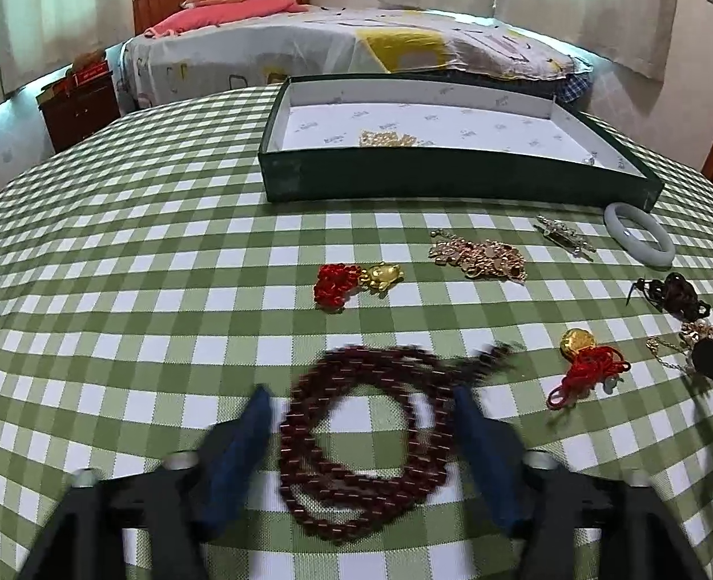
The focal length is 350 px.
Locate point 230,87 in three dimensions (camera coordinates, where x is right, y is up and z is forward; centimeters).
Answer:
(-32.6, 52.5, 75.9)

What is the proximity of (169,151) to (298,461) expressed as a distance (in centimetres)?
30.2

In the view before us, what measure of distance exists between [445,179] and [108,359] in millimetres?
212

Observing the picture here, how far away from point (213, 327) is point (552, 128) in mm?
416

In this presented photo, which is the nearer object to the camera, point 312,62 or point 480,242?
point 480,242

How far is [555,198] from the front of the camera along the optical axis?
222 mm

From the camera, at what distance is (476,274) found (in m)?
0.169

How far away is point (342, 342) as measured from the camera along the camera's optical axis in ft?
0.466

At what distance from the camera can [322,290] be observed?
0.151 m

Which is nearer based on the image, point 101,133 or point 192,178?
point 192,178

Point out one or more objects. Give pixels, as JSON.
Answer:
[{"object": "bead necklace", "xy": [363, 438]}]

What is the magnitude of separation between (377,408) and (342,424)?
1.4 cm

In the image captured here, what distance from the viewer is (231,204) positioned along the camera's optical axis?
211 mm

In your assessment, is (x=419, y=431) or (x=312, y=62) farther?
(x=312, y=62)

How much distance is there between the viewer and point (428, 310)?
0.506 feet

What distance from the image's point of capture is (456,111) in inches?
13.54

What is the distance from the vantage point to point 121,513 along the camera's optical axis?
0.179 feet

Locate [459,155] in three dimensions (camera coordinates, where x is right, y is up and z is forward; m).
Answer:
(0.061, 0.080, 0.193)
